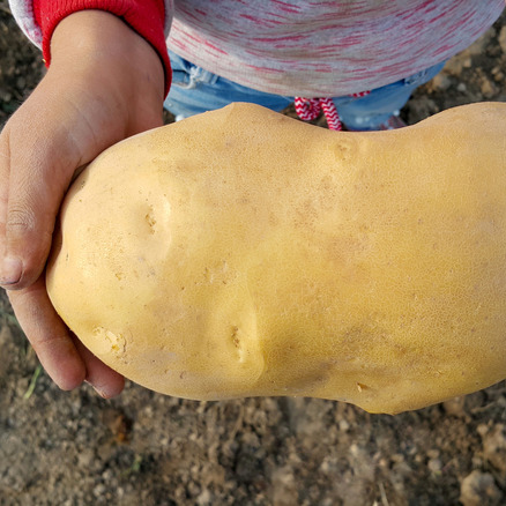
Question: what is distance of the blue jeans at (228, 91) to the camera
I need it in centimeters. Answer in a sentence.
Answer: The scene depth at the blue jeans at (228, 91) is 49.0 cm.

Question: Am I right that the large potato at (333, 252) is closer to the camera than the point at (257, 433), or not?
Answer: yes

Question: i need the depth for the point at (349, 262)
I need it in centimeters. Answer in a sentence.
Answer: Seen from the camera, the point at (349, 262) lies at a depth of 34.0 cm.

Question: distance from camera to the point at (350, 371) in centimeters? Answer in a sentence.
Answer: Along the camera's viewing axis, the point at (350, 371) is 36.1 cm out.

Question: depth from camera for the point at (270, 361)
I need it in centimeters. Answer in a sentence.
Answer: By my estimate, the point at (270, 361) is 35.5 cm from the camera.

